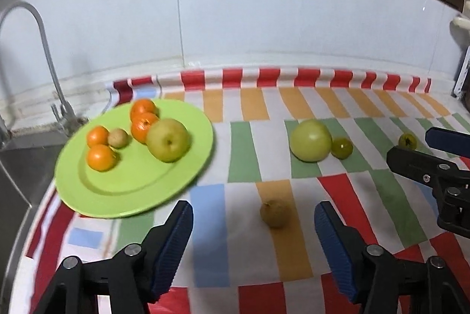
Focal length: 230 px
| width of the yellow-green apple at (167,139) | 5 centimetres |
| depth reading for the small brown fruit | 19 centimetres |
